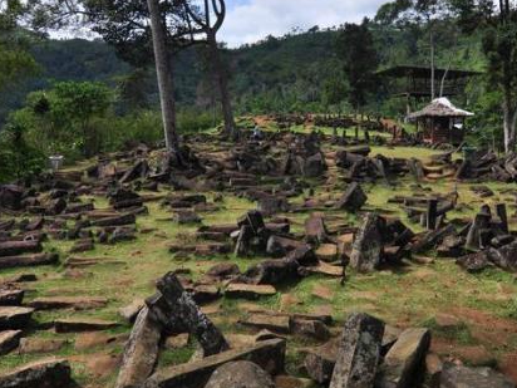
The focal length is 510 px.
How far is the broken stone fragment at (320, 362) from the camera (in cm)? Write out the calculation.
Edge pixels: (324, 343), (324, 384)
Physical span ≈ 26.0 cm
Span in the image = 384 - 343 = 41 px
Depth = focal length · physical span / span in the image = 510 · 26.0 / 41 = 323.4 cm
